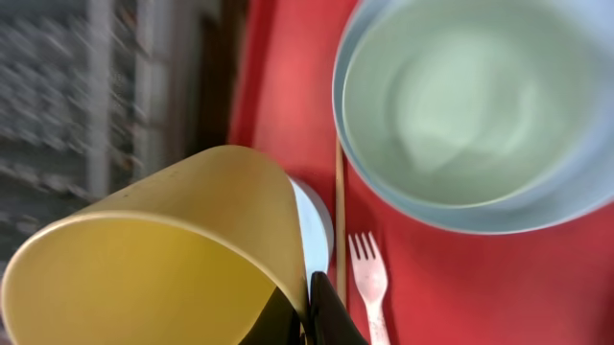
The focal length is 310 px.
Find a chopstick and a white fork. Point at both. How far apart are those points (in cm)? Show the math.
Chopstick: at (340, 186), depth ~ 24.4 cm
White fork: at (369, 276), depth ~ 23.9 cm
Offset across the image ~ 7.3 cm
Depth offset = 24.4 - 23.9 = 0.5 cm
Total distance = sqrt(offset across the image**2 + depth offset**2) = sqrt(7.3**2 + 0.5**2) = 7.3 cm
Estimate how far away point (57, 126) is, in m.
0.367
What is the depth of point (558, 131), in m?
0.184
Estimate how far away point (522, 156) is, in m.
0.193
